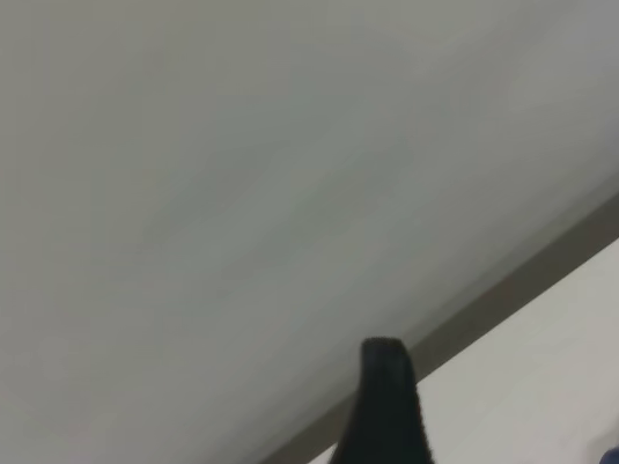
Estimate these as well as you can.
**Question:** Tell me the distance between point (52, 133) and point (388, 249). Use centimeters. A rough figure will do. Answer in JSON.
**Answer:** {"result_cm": 30}

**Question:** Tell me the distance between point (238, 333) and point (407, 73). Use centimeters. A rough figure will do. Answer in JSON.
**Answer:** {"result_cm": 24}

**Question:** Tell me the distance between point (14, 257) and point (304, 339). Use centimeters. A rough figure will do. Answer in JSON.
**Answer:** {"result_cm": 27}

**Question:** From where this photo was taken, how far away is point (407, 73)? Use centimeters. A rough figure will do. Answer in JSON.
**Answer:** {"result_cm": 47}

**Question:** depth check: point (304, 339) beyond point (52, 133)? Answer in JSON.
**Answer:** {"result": true}

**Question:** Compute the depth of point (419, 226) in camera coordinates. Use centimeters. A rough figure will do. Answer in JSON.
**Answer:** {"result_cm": 59}

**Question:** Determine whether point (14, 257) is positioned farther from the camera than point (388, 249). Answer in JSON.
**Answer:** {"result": false}

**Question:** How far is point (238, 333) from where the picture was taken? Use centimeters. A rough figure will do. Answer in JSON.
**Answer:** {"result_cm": 56}

